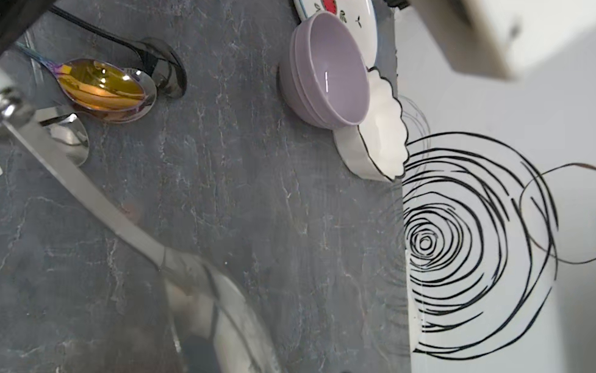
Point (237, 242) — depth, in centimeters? Around 35 cm.
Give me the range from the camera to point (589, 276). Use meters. I'd say 0.52 m.
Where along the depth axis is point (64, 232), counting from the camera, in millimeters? That's 244 mm.
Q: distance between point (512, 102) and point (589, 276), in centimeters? About 25 cm apart.
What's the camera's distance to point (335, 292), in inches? About 18 in.
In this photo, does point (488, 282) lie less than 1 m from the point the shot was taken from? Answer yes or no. Yes
